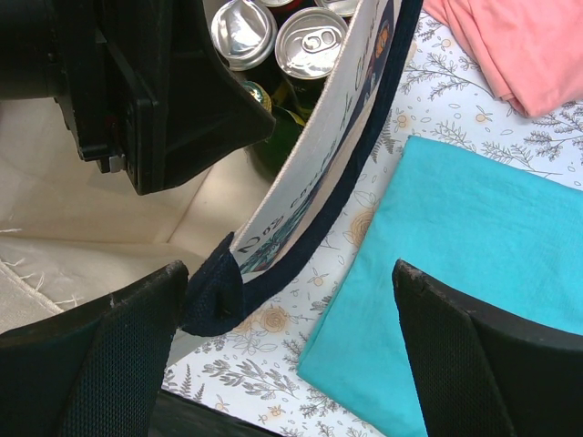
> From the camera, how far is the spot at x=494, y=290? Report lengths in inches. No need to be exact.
13in
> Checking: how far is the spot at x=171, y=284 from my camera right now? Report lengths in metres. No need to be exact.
0.13m
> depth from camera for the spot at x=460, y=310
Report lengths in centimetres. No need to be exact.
9cm
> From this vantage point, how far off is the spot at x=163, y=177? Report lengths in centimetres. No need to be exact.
15cm
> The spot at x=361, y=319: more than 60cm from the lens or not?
No
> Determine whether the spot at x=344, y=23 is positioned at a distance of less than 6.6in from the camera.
No
